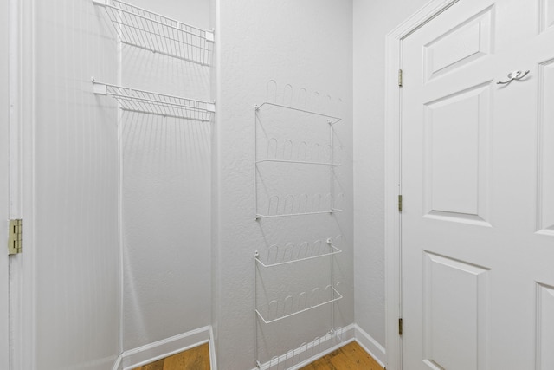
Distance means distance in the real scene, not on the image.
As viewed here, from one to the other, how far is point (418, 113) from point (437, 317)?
1.10 metres

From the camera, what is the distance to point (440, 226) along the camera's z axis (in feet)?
3.66

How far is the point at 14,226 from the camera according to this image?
21.9 inches

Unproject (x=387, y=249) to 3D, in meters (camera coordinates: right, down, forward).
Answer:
(0.70, 0.41, 1.38)

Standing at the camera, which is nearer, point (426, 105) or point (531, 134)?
point (531, 134)

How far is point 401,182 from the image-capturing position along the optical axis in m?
1.31

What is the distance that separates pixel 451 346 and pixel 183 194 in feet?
5.82

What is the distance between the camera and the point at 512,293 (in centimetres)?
88

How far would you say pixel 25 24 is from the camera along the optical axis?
1.90 ft

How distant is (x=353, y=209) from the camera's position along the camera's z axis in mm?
1644

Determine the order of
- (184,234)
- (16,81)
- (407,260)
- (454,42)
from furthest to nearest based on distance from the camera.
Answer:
1. (184,234)
2. (407,260)
3. (454,42)
4. (16,81)

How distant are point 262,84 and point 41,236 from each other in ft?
3.89

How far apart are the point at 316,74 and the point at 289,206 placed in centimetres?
92

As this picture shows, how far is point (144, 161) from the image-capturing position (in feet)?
4.72

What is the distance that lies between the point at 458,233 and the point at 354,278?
0.82m

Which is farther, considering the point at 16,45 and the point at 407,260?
the point at 407,260

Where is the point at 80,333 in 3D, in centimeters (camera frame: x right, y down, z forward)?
(-78, 59, 86)

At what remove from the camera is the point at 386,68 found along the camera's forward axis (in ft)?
4.48

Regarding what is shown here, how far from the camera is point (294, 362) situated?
140cm

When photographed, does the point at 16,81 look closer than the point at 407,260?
Yes

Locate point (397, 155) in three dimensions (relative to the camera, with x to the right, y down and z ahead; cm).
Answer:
(74, -18, 132)

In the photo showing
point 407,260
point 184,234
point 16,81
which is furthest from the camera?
point 184,234

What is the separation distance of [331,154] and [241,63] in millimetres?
819
